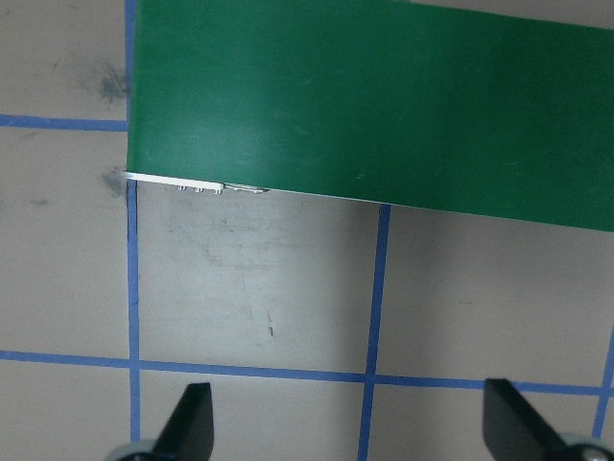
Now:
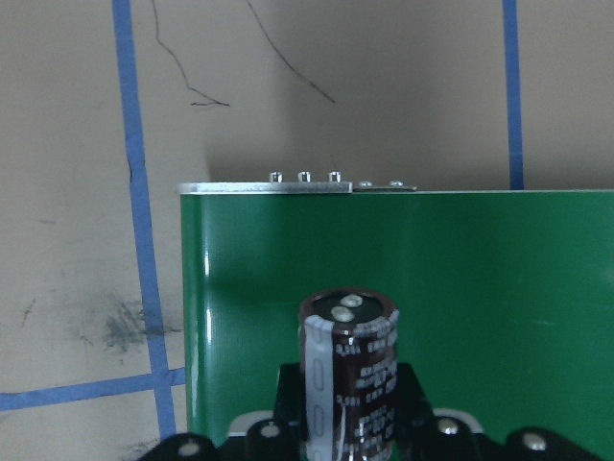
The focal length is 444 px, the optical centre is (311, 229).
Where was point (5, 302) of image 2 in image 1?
[43, 56]
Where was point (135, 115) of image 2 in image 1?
out of view
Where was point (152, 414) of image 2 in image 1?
[124, 148]
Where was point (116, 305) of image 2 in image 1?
[109, 70]
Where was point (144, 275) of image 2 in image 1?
[128, 52]
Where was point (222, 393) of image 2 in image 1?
[150, 103]
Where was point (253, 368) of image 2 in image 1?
[170, 91]
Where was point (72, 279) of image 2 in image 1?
[84, 47]
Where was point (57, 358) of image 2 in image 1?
[70, 99]
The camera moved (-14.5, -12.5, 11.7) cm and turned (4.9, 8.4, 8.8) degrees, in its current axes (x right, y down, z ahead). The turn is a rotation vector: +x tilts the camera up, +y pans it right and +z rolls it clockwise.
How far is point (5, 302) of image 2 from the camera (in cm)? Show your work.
In image 1: (43, 56)
Lens distortion: small
With the camera's turn undone = (43, 56) rotated by (-4.9, -8.4, -8.8) degrees = (-69, 133)
Shift in y = 133 - 302 = -169 px
Pixels from centre = 133 - 229 = -96 px
Depth = (focal length * move down - pixels from centre * move ahead) / shift = (444 * (-12.5) - (-96) * 11.7) / (-169) = (-5550 - (-1123.2)) / (-169) = -4426.8 / (-169) = 26.2 cm
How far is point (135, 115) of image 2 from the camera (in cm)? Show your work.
In image 1: out of view, so can't triangulate
Estimated depth ~ 26.3 cm
